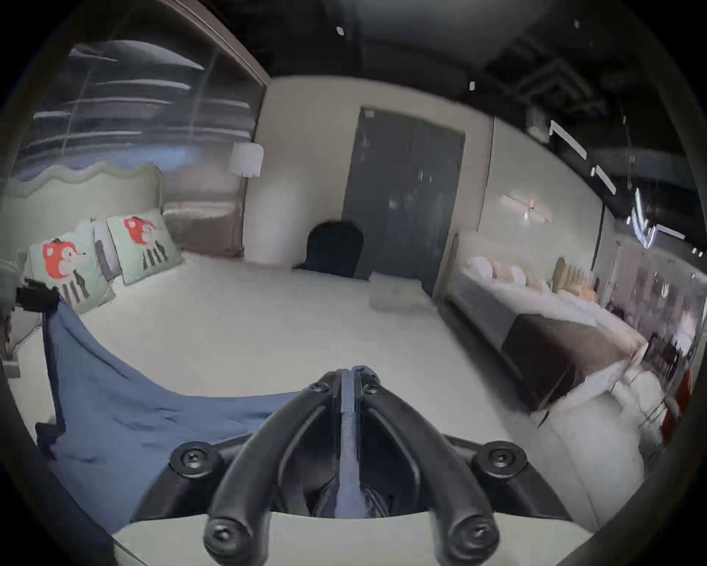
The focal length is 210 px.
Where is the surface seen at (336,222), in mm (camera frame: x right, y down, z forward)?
(-150, -548, 1813)

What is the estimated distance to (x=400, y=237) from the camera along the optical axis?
2.628 metres

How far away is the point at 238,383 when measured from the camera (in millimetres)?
393

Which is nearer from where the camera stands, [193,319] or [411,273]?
[193,319]

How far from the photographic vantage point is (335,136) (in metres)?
2.186

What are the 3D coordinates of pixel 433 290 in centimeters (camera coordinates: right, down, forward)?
(115.4, 8.5, 286.7)

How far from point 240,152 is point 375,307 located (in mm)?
1941

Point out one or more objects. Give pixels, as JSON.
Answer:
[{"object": "shirt", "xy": [126, 418]}]

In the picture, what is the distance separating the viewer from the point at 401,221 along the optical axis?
8.399 ft

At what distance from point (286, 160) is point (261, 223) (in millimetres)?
887

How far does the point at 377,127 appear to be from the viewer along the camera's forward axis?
2143 mm

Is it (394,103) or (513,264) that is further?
(513,264)

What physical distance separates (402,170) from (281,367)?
2599 mm

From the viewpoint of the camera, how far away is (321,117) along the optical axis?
6.874 ft

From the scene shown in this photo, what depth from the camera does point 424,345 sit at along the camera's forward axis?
0.688 metres

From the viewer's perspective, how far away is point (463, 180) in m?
2.328

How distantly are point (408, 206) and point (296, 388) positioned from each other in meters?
2.537

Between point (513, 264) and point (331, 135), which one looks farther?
point (513, 264)
